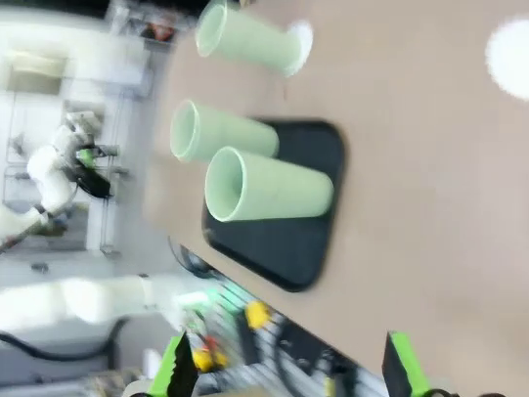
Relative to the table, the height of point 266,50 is 71 millimetres.
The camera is 386 millimetres above the table.
